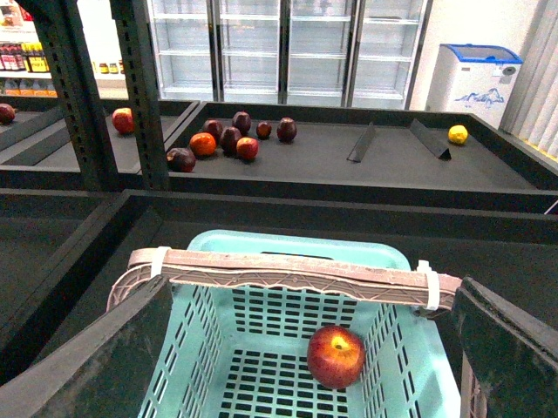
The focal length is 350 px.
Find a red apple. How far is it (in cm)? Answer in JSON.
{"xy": [336, 350], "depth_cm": 46.8}
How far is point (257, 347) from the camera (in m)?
0.545
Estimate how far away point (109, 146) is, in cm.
86.0
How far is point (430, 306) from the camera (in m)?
0.252
